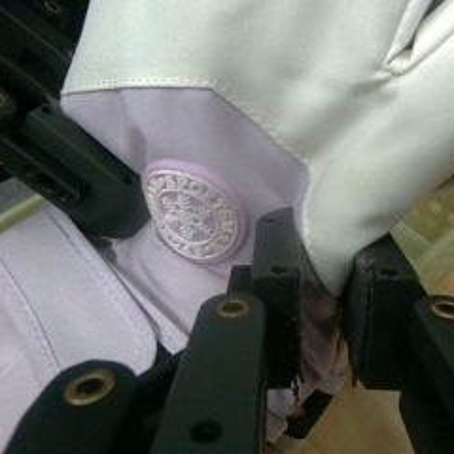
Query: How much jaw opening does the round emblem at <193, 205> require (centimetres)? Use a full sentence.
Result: Measured across, the round emblem at <193, 205> comes to 2.0 centimetres.
